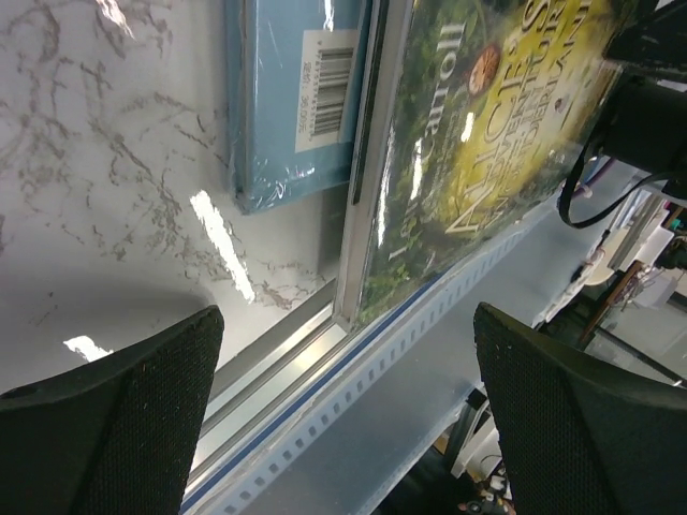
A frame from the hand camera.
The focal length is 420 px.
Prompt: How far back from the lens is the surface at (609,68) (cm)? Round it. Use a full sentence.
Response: The range from the camera to the surface at (609,68) is 22 cm.

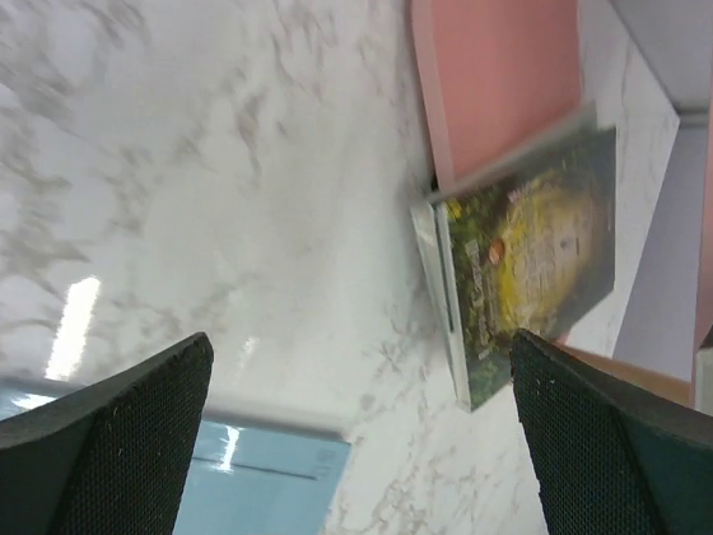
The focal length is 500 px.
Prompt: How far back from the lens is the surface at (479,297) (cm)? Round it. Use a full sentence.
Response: The range from the camera to the surface at (479,297) is 32 cm.

